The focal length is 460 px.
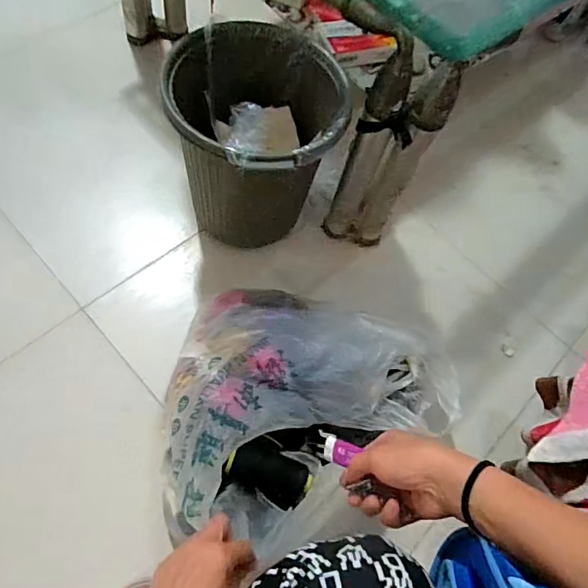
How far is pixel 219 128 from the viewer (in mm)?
701

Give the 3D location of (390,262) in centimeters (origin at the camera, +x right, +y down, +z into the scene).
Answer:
(17.5, -5.7, 83.6)

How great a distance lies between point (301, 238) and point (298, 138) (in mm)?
172

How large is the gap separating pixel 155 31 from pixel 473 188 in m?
0.767

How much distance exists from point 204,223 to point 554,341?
2.123 feet

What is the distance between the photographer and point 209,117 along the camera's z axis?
69.5 cm

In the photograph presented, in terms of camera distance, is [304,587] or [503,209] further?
[503,209]

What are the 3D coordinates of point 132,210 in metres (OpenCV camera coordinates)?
(-0.301, -0.156, 0.857)

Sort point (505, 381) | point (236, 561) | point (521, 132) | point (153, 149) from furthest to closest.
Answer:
1. point (521, 132)
2. point (153, 149)
3. point (505, 381)
4. point (236, 561)

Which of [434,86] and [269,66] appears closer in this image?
[434,86]

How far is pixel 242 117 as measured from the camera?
68.7 centimetres

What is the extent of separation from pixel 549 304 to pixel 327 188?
461 mm

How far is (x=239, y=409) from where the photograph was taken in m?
0.507

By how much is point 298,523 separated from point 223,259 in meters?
0.451

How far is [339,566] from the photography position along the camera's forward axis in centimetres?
33.6

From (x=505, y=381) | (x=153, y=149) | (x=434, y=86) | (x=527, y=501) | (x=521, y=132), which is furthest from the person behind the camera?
(x=521, y=132)

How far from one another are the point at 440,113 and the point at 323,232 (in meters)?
0.297

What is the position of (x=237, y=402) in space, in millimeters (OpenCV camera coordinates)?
(-64, 122, 515)

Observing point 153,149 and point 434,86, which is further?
point 153,149

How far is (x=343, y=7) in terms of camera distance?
0.551m

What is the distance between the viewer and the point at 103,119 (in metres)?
0.790

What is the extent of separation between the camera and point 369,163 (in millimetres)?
675

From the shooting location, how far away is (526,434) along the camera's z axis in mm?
611
